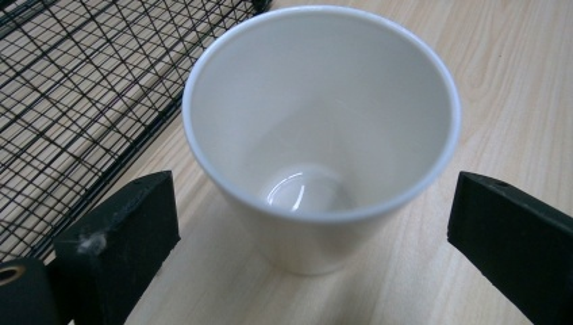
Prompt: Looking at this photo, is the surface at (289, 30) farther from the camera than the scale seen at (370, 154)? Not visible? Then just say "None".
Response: None

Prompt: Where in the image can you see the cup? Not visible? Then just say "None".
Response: (318, 136)

